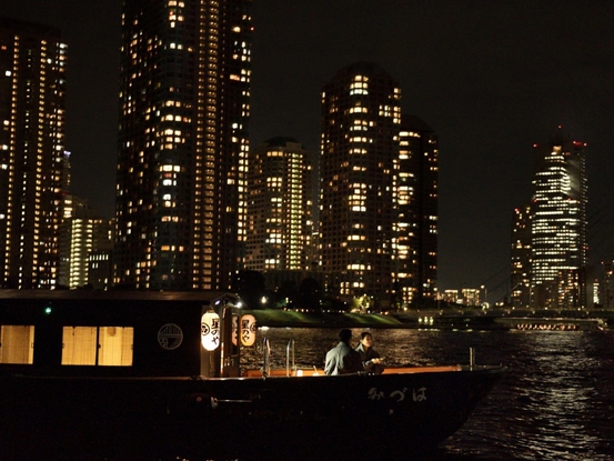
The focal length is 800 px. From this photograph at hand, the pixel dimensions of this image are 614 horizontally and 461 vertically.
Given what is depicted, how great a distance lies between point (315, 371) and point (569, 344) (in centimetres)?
6821

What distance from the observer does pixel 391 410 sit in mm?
14530

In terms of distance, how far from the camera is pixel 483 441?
18156 millimetres

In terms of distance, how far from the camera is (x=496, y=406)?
25.3 metres

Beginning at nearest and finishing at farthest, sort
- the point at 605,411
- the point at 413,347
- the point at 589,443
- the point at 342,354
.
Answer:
1. the point at 342,354
2. the point at 589,443
3. the point at 605,411
4. the point at 413,347

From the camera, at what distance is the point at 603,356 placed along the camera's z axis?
59.3m

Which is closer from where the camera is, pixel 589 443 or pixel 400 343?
pixel 589 443

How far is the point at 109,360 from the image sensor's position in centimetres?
1547

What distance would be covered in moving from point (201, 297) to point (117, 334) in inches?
71.0

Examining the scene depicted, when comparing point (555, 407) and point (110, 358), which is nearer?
point (110, 358)

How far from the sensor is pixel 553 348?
7115 centimetres

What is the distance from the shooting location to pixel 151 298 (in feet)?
51.2

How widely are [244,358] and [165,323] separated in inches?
1252

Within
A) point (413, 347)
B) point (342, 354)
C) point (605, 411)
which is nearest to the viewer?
point (342, 354)

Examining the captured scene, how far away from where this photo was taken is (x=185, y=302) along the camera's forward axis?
1554 cm

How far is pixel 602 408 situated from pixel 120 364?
17.1 meters

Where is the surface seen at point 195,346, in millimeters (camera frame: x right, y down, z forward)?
(-2136, 2222, 15451)

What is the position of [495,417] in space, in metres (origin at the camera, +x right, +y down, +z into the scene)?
(5.28, 5.22, 22.52)

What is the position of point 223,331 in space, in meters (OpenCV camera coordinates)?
(-1.65, 2.00, 15.89)

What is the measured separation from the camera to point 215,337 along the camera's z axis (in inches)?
602

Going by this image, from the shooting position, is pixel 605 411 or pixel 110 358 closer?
pixel 110 358

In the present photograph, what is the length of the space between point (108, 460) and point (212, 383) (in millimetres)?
2497

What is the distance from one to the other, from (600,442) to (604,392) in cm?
1316
